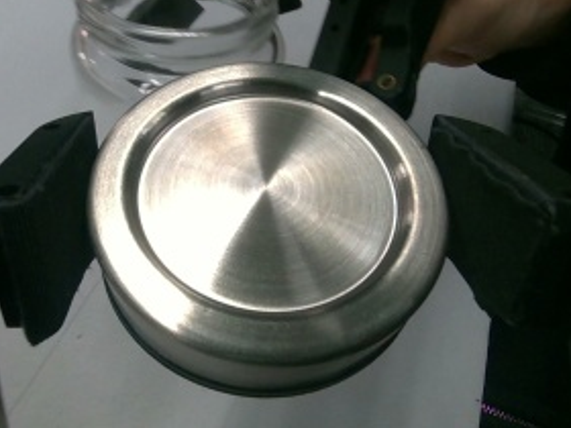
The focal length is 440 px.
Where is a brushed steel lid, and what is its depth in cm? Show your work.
Pixel: (268, 225)
Opposite edges: (103, 266), (439, 182)
Size in the image = sqrt((439 - 103)**2 + (266 - 182)**2) = 346 px
Real size ~ 6.9 cm
Depth = focal length * real size / size in the image = 440 * 6.9 / 346 = 8.8 cm
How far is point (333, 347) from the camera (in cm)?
7.4
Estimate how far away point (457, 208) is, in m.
0.093
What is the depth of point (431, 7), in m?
0.162
